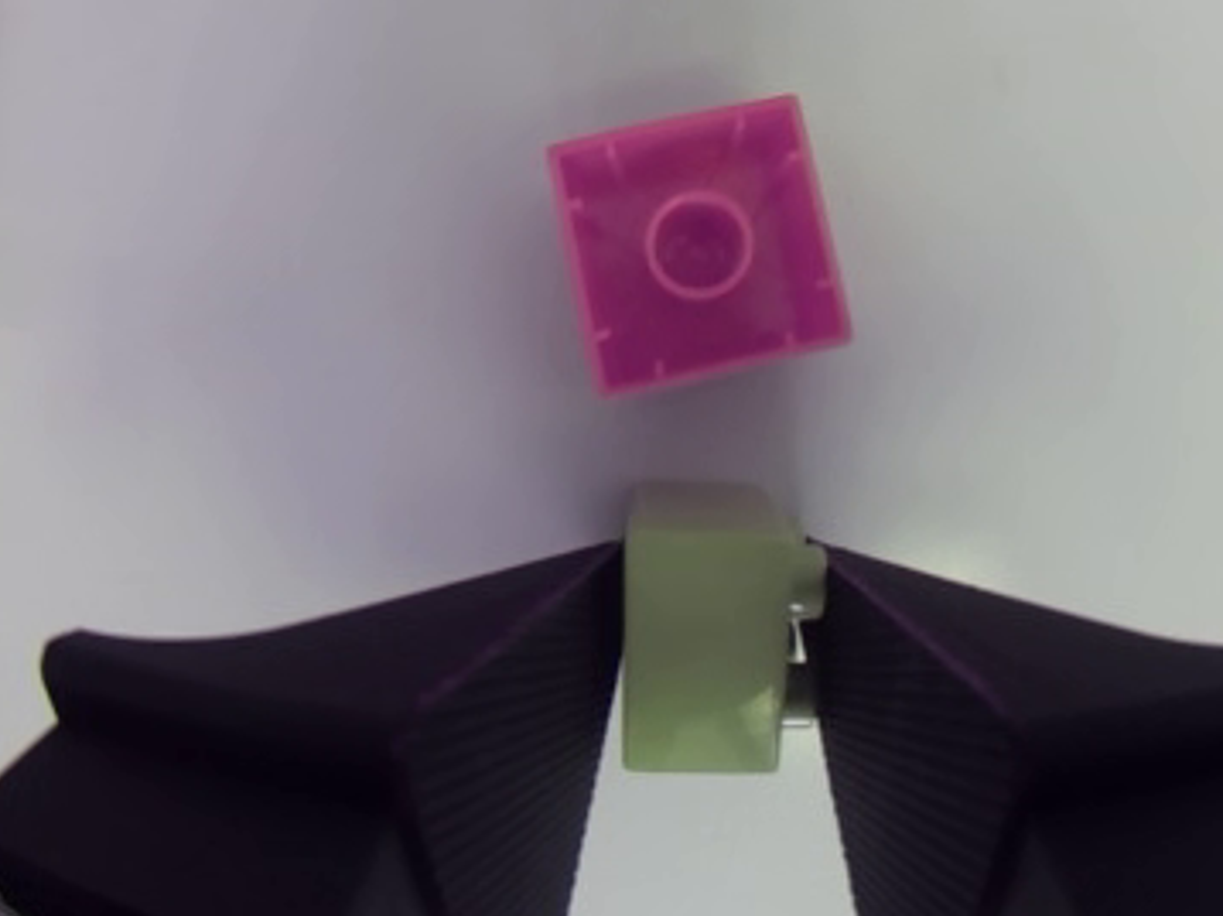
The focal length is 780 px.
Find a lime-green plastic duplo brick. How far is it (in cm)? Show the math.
Position in the image: (722, 558)
Opposite edges: (627, 627), (788, 631)
Size in the image = √((788 - 627)² + (631 - 627)²) = 161 px
Physical size ≈ 1.9 cm
Distance = focal length · physical size / size in the image = 780 · 1.9 / 161 = 9.2 cm
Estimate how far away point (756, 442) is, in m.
0.117
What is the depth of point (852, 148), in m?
0.117
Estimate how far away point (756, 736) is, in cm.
9.2
